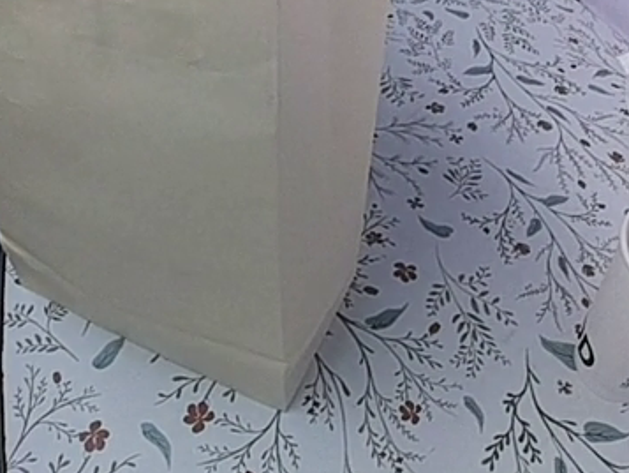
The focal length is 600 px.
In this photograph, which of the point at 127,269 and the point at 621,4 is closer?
the point at 127,269

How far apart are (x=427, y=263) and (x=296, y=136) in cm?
23.5

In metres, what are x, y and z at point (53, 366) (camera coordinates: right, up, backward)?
(-0.164, -0.080, -0.348)

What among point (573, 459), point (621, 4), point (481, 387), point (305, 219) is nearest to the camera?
point (305, 219)

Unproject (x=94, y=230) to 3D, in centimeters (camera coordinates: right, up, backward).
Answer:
(-10.6, 0.3, -27.6)

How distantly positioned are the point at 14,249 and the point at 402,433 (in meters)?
0.259

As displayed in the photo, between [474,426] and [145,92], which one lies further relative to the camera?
[474,426]

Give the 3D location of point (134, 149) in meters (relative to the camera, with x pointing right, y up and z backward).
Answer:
(-0.068, 0.033, -0.218)

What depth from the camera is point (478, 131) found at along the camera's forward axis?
51.7 centimetres

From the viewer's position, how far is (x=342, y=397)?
0.343 metres

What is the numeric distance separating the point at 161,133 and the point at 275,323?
104 millimetres

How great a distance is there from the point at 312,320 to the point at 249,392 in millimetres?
62

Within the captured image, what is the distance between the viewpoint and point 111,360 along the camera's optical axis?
35.3 cm

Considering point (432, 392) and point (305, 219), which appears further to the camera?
point (432, 392)

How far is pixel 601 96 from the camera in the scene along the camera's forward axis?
1.877 feet

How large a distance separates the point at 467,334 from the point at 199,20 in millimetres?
276

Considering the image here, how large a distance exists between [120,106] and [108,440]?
0.204 meters

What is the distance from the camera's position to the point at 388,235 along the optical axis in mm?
428

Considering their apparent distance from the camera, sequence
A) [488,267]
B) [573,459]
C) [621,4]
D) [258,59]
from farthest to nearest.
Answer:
1. [621,4]
2. [488,267]
3. [573,459]
4. [258,59]

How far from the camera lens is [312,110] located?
202 mm

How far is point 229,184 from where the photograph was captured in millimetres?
211

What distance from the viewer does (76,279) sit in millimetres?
331

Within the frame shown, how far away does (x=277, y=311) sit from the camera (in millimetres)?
259
